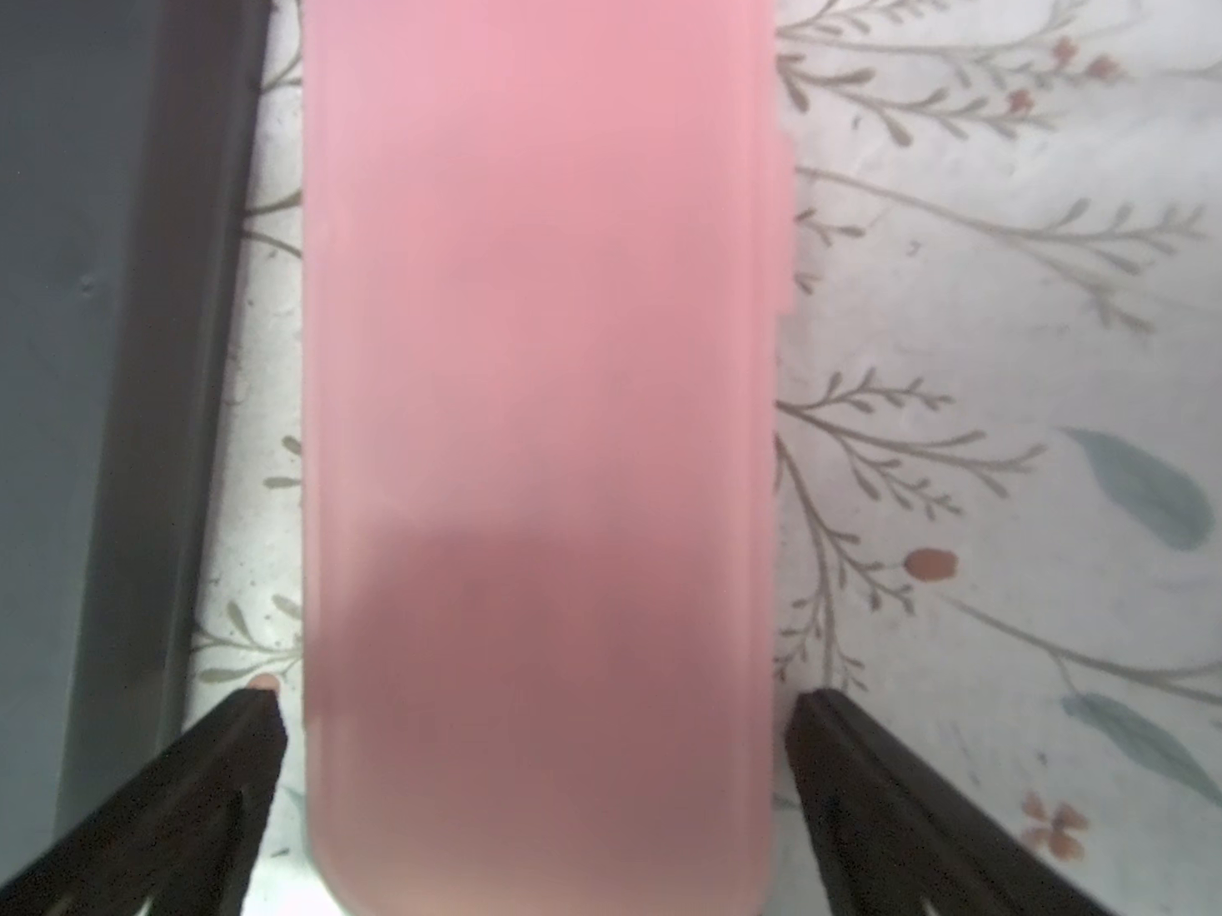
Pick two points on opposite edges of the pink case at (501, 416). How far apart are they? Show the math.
Real size ≈ 8.8 cm
Edges: (305, 416), (770, 416)
Apparent size = 770 − 305 = 465 px
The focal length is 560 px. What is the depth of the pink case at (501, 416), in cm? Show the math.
Distance from the camera = focal length × real size ÷ apparent size = 560 × 8.8 ÷ 465 = 10.6 cm
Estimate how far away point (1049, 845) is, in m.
0.095
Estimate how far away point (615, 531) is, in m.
0.101
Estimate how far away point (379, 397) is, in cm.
10.7
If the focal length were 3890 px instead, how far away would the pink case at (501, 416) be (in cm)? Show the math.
Distance from the camera = focal length × real size ÷ apparent size = 3890 × 8.8 ÷ 465 = 73.6 cm
